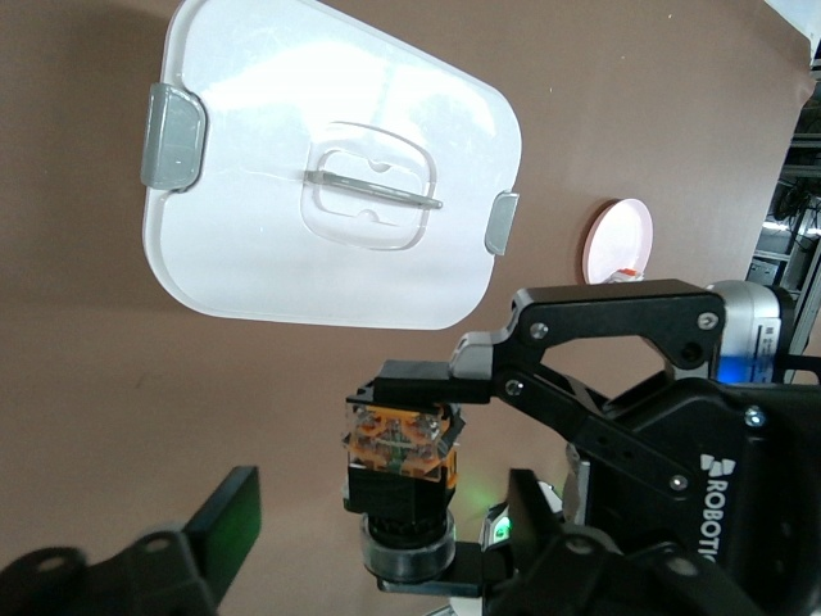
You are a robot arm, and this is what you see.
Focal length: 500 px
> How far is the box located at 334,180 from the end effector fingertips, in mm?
about 284mm
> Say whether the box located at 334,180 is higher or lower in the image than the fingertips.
higher
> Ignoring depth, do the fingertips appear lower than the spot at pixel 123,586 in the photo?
no
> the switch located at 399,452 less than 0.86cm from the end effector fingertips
no
